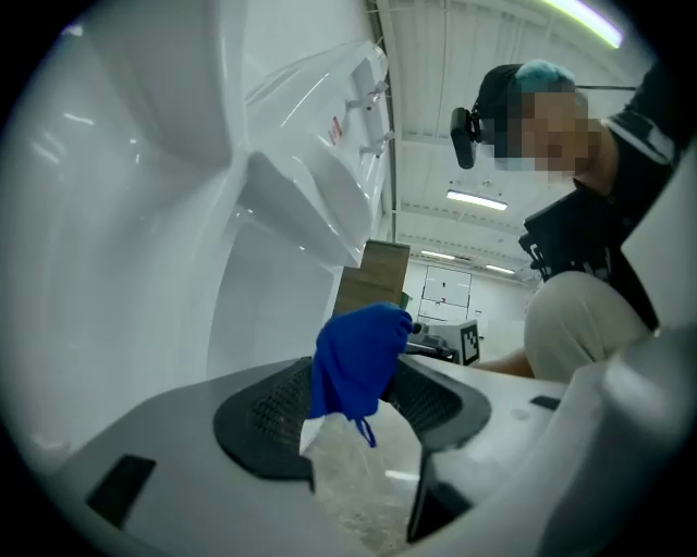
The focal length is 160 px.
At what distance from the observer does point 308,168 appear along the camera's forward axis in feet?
0.43

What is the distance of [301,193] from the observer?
0.436 ft

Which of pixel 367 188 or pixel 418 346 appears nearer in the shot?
pixel 418 346

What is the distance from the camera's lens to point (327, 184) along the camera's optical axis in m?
0.15

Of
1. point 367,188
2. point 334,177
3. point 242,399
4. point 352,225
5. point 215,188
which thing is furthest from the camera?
point 367,188

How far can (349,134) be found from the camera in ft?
0.82

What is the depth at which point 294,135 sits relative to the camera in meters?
0.11

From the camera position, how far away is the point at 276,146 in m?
0.10

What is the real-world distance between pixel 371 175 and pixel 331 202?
0.27 metres

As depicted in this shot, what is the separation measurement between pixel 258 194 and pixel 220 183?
0.173 feet

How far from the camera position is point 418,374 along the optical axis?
2.59 inches

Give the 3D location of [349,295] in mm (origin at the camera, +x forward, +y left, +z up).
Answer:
(1064, 11, -115)

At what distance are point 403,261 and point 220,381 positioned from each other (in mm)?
1023

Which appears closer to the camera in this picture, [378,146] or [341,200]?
[341,200]

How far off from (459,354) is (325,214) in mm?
230

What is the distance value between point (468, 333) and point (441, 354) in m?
0.05

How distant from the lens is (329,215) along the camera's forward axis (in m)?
0.19

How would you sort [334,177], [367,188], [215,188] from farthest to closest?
[367,188] > [334,177] > [215,188]

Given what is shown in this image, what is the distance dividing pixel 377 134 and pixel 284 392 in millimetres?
470

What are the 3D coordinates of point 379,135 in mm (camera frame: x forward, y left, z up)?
(311, -67, 334)

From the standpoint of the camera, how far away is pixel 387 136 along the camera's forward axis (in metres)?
0.31

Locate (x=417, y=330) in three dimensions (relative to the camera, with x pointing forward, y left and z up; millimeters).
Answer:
(237, -103, -81)

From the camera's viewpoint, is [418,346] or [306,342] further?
[306,342]
